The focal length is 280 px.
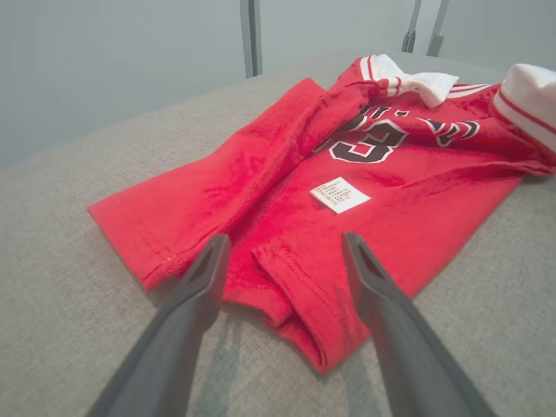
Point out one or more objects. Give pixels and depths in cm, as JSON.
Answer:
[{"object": "pinched sleeve", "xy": [551, 98], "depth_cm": 20.0}, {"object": "red jersey", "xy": [383, 231], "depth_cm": 15.4}]

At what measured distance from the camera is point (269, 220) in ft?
0.540

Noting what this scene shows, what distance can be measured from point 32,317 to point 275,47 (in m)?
0.837

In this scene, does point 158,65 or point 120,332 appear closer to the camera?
point 120,332

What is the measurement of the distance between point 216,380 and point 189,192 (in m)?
0.098

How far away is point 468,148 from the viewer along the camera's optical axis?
8.67 inches

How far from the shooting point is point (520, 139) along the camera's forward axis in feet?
0.700

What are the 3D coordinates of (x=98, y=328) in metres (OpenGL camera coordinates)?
(-0.080, -0.054, -0.126)

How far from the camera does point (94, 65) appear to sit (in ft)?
1.690

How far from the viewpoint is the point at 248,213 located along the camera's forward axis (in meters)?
0.161

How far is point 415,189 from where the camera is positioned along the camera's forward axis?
17.8cm

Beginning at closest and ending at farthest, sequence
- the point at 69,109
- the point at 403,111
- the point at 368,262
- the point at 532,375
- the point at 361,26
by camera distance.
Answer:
the point at 368,262, the point at 532,375, the point at 403,111, the point at 69,109, the point at 361,26

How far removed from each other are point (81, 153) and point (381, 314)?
0.945 ft

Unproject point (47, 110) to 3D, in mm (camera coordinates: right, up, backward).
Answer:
(-391, 167, -492)

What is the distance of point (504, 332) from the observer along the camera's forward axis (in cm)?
12.9

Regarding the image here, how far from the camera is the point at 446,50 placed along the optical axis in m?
1.013

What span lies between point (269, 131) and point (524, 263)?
0.189m
